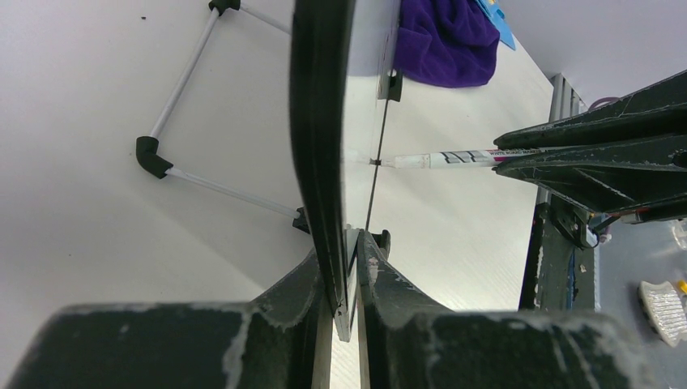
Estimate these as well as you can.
1. How far back from the lens is pixel 492,275? Use cm.
34.5
2. How far back from the lens is pixel 448,187? Use cm.
35.3
3. How far back from the lens is pixel 475,30? Use cm.
43.1
4. How far back from the lens is pixel 647,22? Use cm.
58.9
